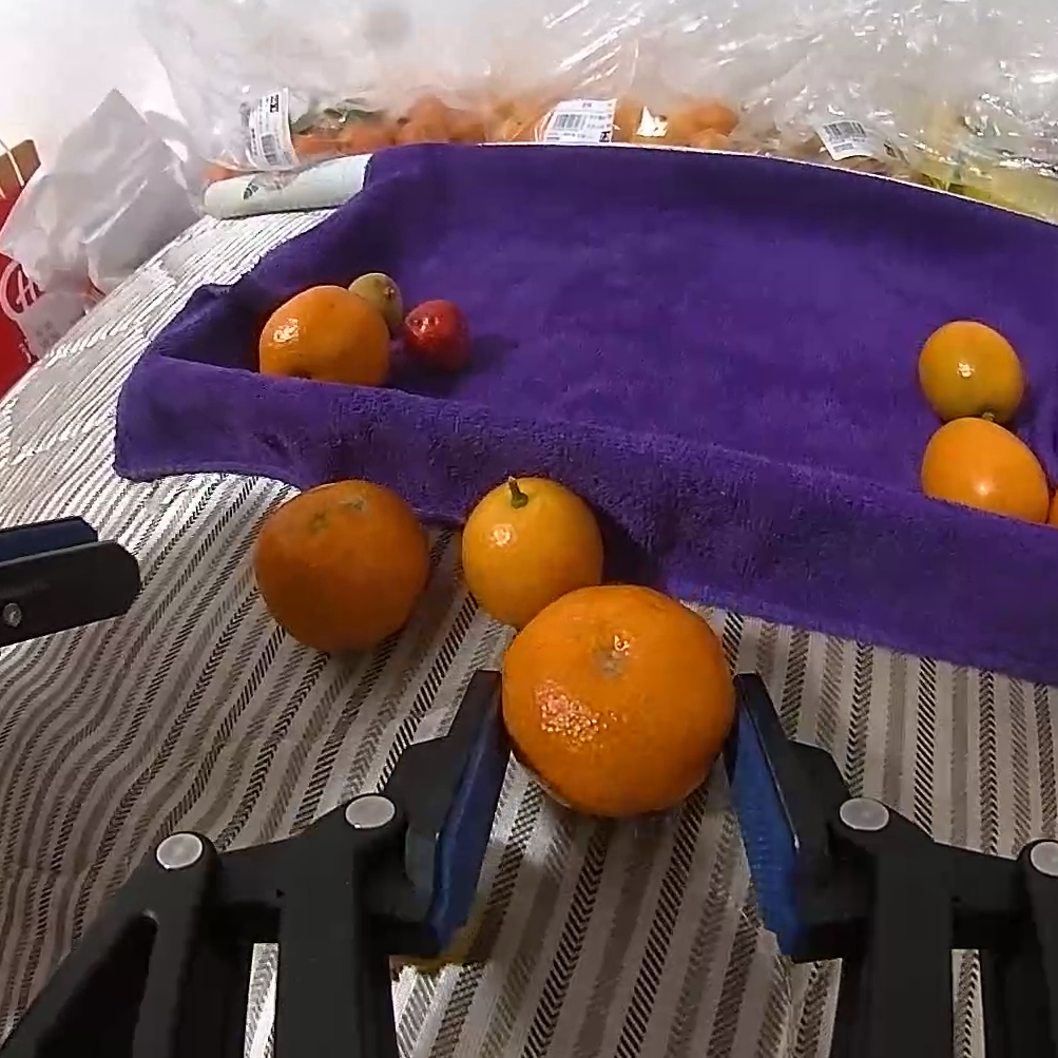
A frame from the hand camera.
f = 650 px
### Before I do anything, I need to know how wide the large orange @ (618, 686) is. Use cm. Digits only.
3.8

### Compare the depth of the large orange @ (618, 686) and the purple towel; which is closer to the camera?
large orange

